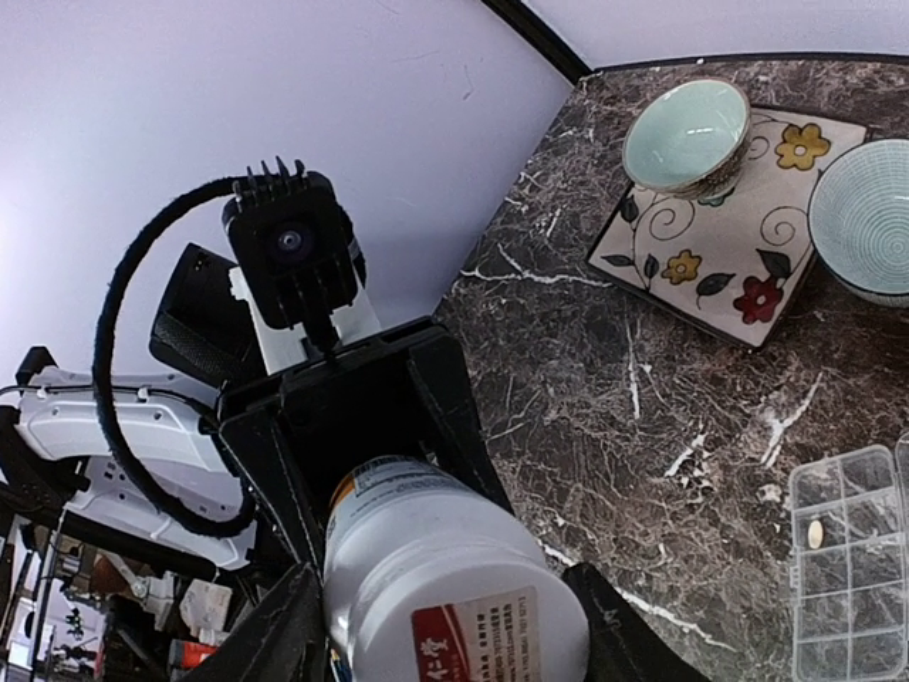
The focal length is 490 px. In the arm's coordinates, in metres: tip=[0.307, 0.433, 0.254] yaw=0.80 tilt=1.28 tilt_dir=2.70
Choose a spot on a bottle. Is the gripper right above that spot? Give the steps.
Bottle: pixel (443, 593)
Where the gripper would land: (442, 589)
Offset right in the image ≈ 0.023 m
Offset up in the image ≈ -0.007 m
Image right, in the arm's axes = (cos(yaw), sin(yaw)) = (cos(0.80), sin(0.80)) = (0.697, 0.717)
Image up, in the arm's axes = (-sin(yaw), cos(yaw)) = (-0.717, 0.697)
Move = offset right * image right + offset up * image up = 0.023 * (0.697, 0.717) + (-0.007) * (-0.717, 0.697) = (0.021, 0.012) m
New position = tip + move = (0.307, 0.433) + (0.021, 0.012) = (0.328, 0.445) m
Length of the move = sqrt(0.021^2 + 0.012^2) = 0.024 m
Lined up (within 0.02 m)? 0.024 >= 0.02, so no
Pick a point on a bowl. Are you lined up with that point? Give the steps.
Bowl: pixel (686, 142)
Where the gripper would land: (442, 589)
Offset right in the image ≈ 0.095 m
Offset up in the image ≈ 0.338 m
Image right, in the arm's axes = (cos(yaw), sin(yaw)) = (cos(0.80), sin(0.80)) = (0.697, 0.717)
Image up, in the arm's axes = (-sin(yaw), cos(yaw)) = (-0.717, 0.697)
Move = offset right * image right + offset up * image up = 0.095 * (0.697, 0.717) + 0.338 * (-0.717, 0.697) = (-0.176, 0.304) m
New position = tip + move = (0.307, 0.433) + (-0.176, 0.304) = (0.131, 0.737) m
Length of the move = sqrt((-0.176)^2 + 0.304^2) = 0.351 m
Lined up (within 0.02 m)? 0.351 >= 0.02, so no
